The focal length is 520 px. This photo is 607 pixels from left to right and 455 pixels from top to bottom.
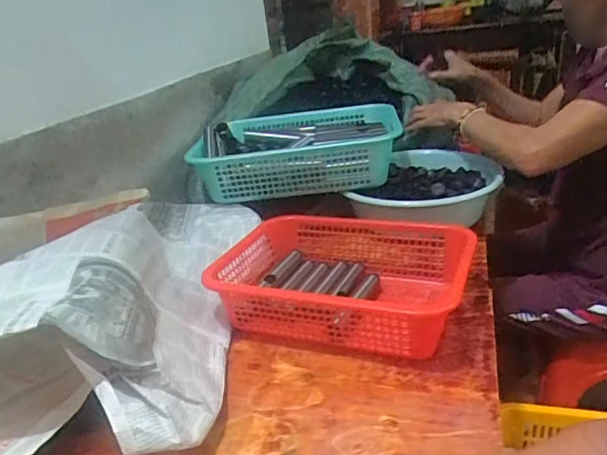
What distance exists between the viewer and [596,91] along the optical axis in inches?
29.79

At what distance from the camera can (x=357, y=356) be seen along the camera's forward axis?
65.6 cm

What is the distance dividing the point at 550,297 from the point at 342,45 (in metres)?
0.64

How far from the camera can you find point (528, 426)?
3.119ft

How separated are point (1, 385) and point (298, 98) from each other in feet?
2.52

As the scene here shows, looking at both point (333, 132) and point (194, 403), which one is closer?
point (194, 403)

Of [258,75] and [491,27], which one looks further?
[491,27]

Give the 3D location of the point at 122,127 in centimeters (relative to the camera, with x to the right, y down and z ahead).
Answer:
(-29.2, -16.2, 83.7)

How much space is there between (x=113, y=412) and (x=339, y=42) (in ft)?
2.87

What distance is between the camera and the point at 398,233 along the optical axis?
31.19 inches

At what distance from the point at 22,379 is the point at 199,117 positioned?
598 mm

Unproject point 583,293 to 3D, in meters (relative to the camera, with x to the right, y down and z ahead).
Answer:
(0.481, 0.112, 0.904)

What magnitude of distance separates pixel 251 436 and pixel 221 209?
0.45m

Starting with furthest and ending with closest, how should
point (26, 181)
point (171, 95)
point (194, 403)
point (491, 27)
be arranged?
point (491, 27) > point (171, 95) > point (26, 181) > point (194, 403)

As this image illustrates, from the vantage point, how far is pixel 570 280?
0.91 m

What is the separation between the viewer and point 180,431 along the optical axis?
0.49 m

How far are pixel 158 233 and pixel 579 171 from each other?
29.60 inches

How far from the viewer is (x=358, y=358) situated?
65.4cm

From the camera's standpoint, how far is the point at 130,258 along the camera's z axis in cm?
67.7

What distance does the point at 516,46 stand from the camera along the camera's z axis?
1369 millimetres

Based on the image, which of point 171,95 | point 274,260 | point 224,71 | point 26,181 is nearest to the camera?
point 26,181

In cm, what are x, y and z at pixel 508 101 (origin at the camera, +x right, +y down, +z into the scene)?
(37.0, -22.8, 94.9)

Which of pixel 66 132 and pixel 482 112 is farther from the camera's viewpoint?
pixel 482 112
